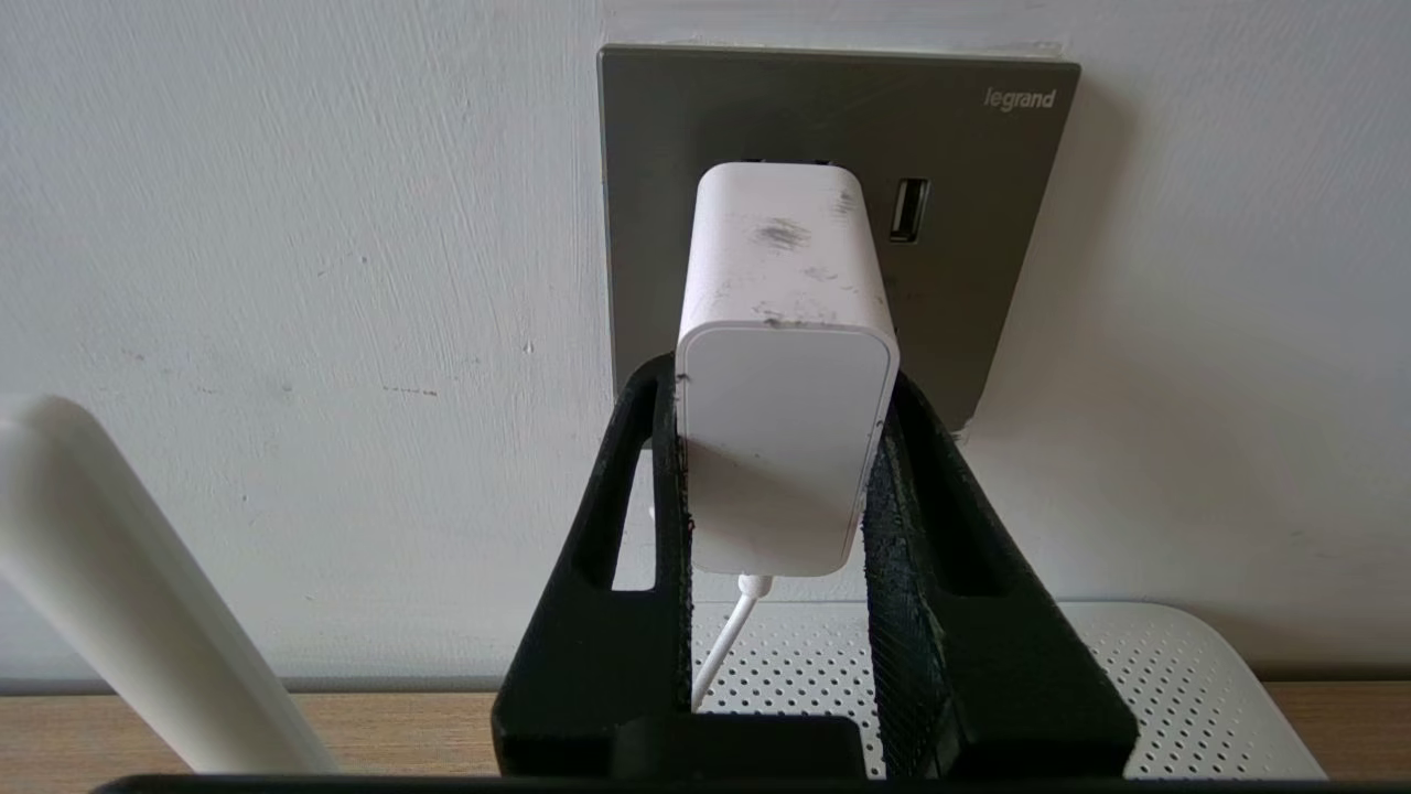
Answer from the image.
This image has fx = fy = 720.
Suppose the gripper picks items starting from the bottom of the frame and working up. Which of the dark grey wall socket or the white adapter does it pick second?
the dark grey wall socket
Would someone who claims the dark grey wall socket lies right of the image centre be mistaken?
no
When handing tools across in bottom-to-top image order, which of the dark grey wall socket or the white adapter passes over last?
the dark grey wall socket
